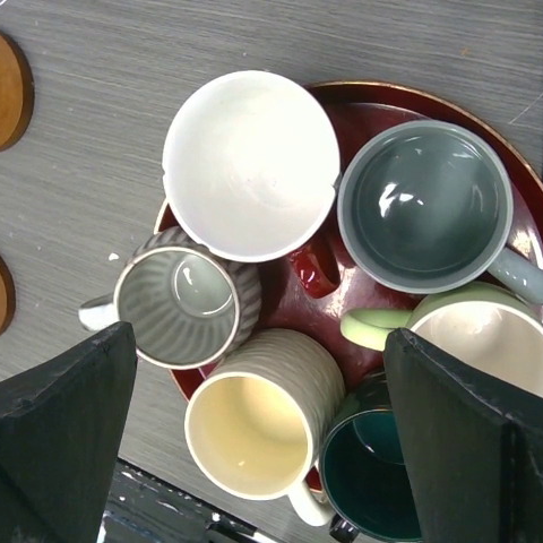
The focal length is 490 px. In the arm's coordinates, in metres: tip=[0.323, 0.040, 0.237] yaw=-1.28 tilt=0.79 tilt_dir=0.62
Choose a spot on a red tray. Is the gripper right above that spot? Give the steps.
Red tray: at (369, 106)
Where the gripper would land: (356, 261)
Error right in the image: about 0.007 m
Error up in the image: about 0.108 m
Image right, in the arm's axes = (cos(yaw), sin(yaw)) = (cos(-1.28), sin(-1.28)) = (0.287, -0.958)
Image up, in the arm's axes = (-sin(yaw), cos(yaw)) = (0.958, 0.287)
Move = error right * image right + error up * image up = 0.007 * (0.287, -0.958) + 0.108 * (0.958, 0.287) = (0.105, 0.024) m
New position = tip + move = (0.323, 0.040) + (0.105, 0.024) = (0.428, 0.064) m
Distance to move = sqrt(0.105^2 + 0.024^2) = 0.108 m
Lined up (within 0.02 m)? 0.108 >= 0.02, so no
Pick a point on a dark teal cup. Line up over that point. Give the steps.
Dark teal cup: at (365, 485)
Where the gripper would land: (356, 261)
Error right in the image: about 0.017 m
Error up in the image: about -0.150 m
Image right, in the arm's axes = (cos(yaw), sin(yaw)) = (cos(-1.28), sin(-1.28)) = (0.287, -0.958)
Image up, in the arm's axes = (-sin(yaw), cos(yaw)) = (0.958, 0.287)
Move = error right * image right + error up * image up = 0.017 * (0.287, -0.958) + (-0.150) * (0.958, 0.287) = (-0.139, -0.059) m
New position = tip + move = (0.323, 0.040) + (-0.139, -0.059) = (0.184, -0.019) m
Distance to move = sqrt((-0.139)^2 + (-0.059)^2) = 0.151 m
Lined up already (within 0.02 m)? 0.151 >= 0.02, so no
